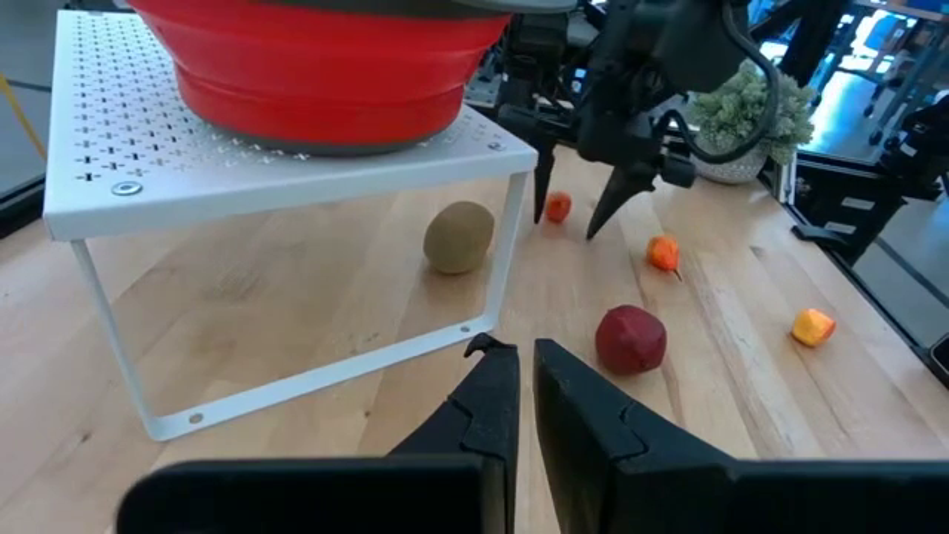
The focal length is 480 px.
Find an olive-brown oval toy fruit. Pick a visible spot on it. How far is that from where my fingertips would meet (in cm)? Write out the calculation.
Where the fingertips would meet: pixel (522, 355), depth ~ 11.0 cm
Olive-brown oval toy fruit: pixel (460, 232), depth ~ 37.3 cm
Forward = object depth - fingertip depth = 37.3 - 11.0 = 26.3 cm
Right of the fingertips ~ -2.4 cm
Down from the fingertips ~ -5.0 cm
Straight-line distance = sqrt(forward**2 + right**2 + down**2) = sqrt(26.3**2 + (-2.4)**2 + (-5.0)**2) = 26.9 cm
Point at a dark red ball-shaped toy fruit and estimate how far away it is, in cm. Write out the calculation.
Position in the image: (630, 333)
Edge pixels: (595, 340), (666, 340)
Apparent size = 666 - 595 = 71 px
Actual size ~ 4.5 cm
Distance = focal length * actual size / apparent size = 480 * 4.5 / 71 = 30.4 cm
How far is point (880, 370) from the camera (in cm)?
37.3
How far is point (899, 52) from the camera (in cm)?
393.1
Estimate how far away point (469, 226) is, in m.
0.378
